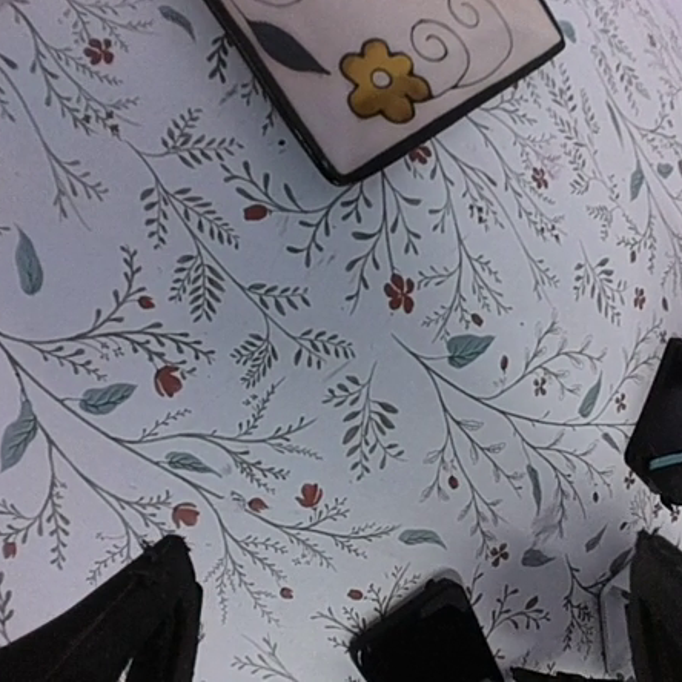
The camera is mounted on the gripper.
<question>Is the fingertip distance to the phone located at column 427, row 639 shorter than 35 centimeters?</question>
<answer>yes</answer>
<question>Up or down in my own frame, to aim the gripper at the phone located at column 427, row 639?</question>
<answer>down</answer>
